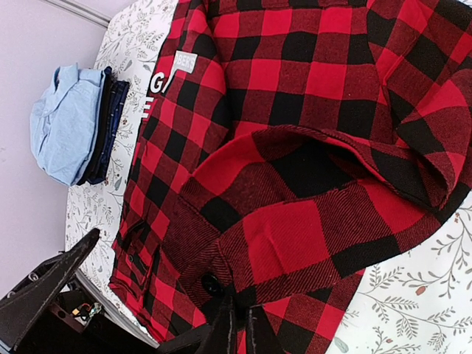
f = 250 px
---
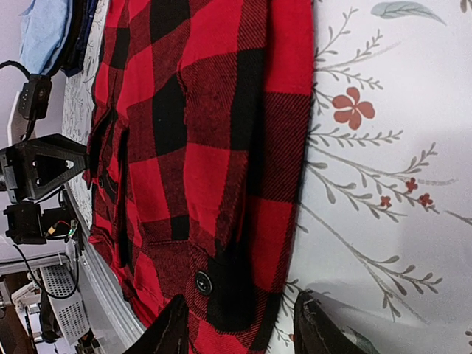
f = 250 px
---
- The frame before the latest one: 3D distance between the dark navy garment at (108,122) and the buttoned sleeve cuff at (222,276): 446 mm
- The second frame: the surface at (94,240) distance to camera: 263 mm
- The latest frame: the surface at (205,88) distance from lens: 103 mm
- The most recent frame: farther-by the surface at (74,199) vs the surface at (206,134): 333 mm
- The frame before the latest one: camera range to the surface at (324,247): 95 mm
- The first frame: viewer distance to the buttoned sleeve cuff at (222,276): 97 mm
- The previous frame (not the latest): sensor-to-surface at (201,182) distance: 128 mm
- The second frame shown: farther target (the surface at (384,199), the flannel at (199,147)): the flannel at (199,147)
